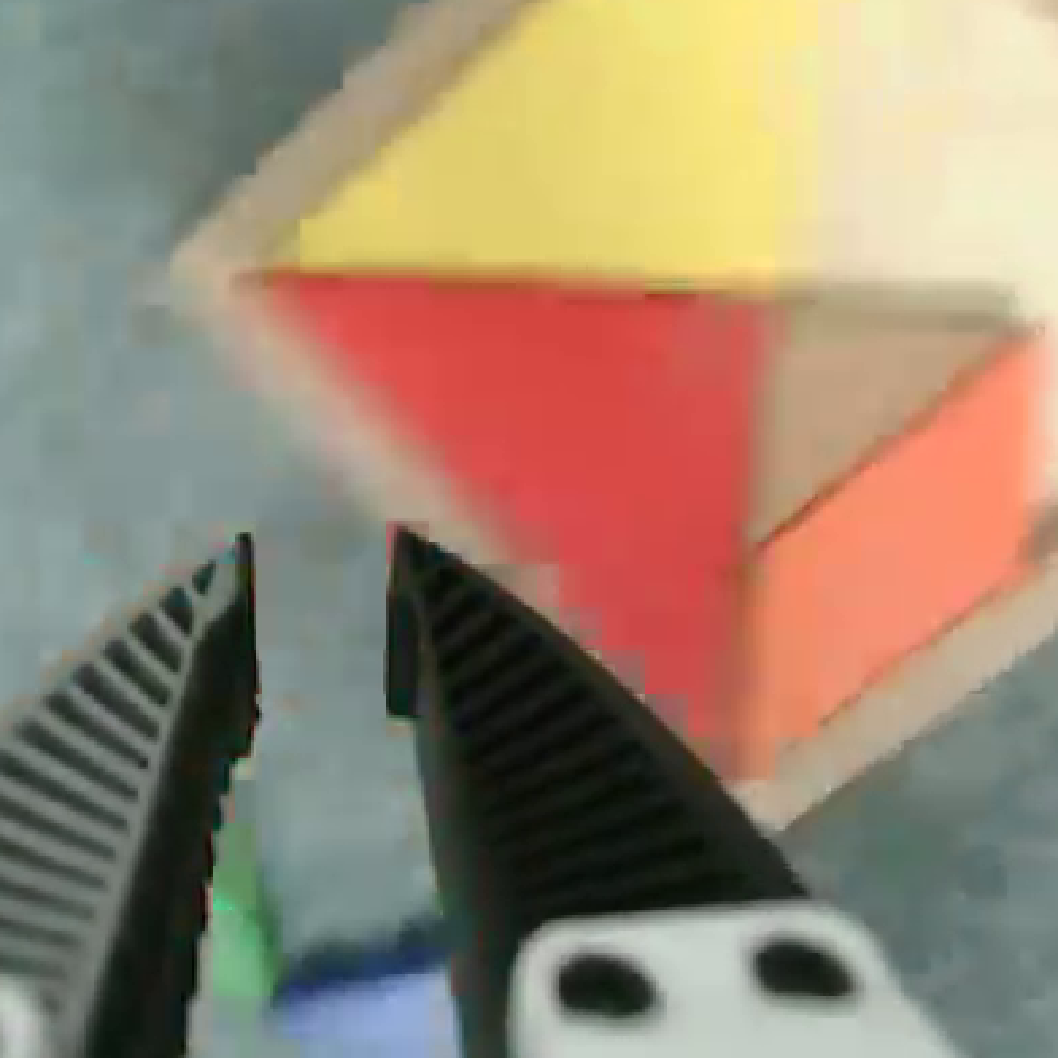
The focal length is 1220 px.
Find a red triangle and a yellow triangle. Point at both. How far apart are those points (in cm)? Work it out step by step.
Red triangle: pixel (587, 414), depth ≈ 16.1 cm
Yellow triangle: pixel (622, 136), depth ≈ 15.4 cm
Difference in the image plane ≈ 3.5 cm
Depth difference = 16.1 − 15.4 = 0.7 cm
Total distance = √(difference in the image plane² + depth difference²) = √(3.5² + 0.7²) = 3.6 cm
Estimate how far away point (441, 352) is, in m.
0.16
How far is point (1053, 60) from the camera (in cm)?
15.5
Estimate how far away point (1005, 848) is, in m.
0.18
